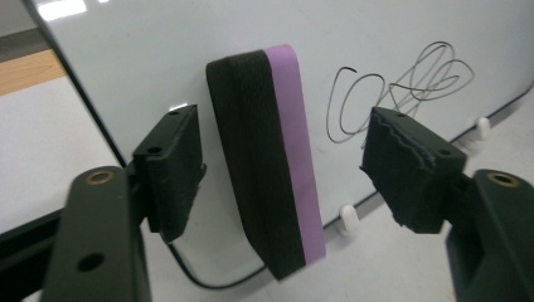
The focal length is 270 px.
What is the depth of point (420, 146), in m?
0.081
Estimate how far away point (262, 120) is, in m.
0.120
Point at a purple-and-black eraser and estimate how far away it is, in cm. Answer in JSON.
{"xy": [271, 164], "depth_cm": 12.6}
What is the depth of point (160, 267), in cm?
20.6
